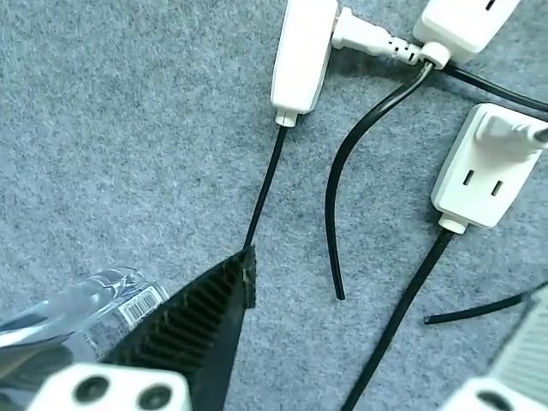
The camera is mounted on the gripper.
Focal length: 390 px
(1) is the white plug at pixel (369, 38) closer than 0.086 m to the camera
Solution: No
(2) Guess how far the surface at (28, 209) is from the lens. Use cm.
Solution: 24.6 cm
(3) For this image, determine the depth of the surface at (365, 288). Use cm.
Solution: 20.2 cm
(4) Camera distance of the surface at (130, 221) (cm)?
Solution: 22.9 cm
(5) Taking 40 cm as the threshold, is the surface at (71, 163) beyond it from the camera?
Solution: No
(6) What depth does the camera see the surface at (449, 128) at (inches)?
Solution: 6.9 in
